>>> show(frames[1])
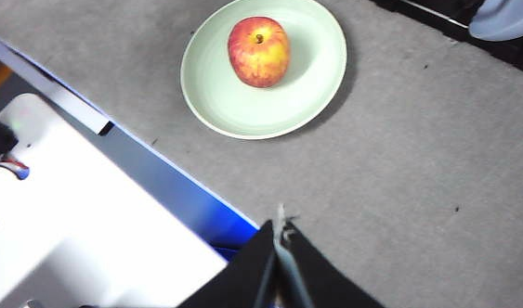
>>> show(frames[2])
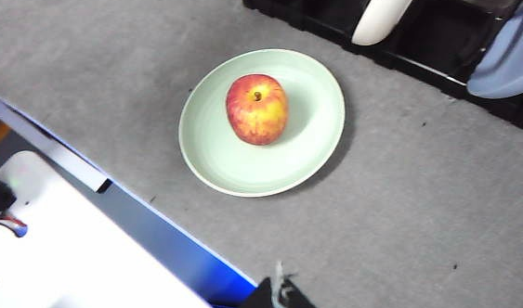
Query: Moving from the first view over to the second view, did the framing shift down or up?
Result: up
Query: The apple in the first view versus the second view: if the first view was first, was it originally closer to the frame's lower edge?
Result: no
